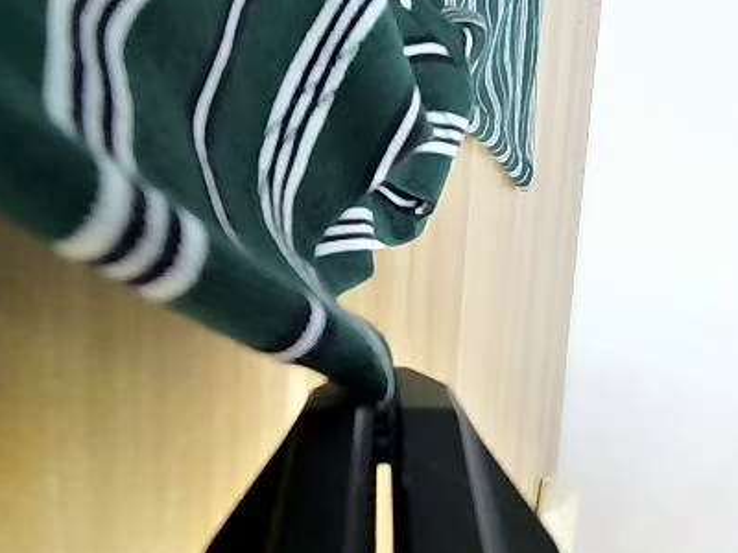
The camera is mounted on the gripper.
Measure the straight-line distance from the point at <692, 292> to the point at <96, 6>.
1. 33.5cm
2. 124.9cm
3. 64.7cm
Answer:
3. 64.7cm
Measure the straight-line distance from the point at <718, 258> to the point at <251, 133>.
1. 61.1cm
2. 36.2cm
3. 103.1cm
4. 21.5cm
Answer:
1. 61.1cm
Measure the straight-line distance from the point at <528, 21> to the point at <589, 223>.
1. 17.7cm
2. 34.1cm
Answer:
2. 34.1cm
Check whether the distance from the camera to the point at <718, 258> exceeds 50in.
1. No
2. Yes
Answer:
1. No
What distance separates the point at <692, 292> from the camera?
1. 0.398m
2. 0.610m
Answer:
2. 0.610m
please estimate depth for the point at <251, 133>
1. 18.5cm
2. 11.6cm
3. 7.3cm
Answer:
2. 11.6cm
